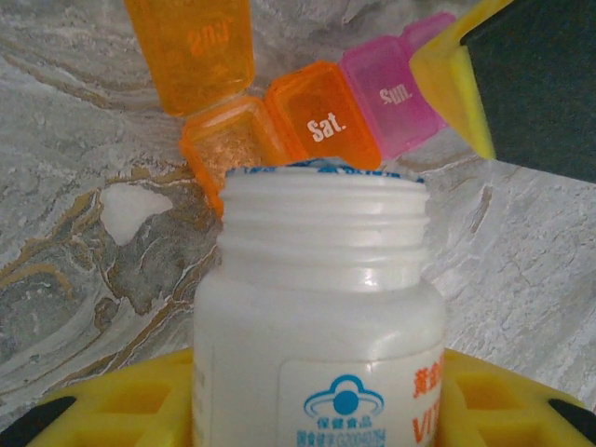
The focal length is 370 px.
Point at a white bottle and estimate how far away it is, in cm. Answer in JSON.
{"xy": [317, 308], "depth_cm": 5.2}
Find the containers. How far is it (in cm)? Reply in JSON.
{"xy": [345, 122], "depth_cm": 12.0}
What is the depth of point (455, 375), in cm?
6.9
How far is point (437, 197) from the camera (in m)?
0.161
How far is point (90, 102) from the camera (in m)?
0.115
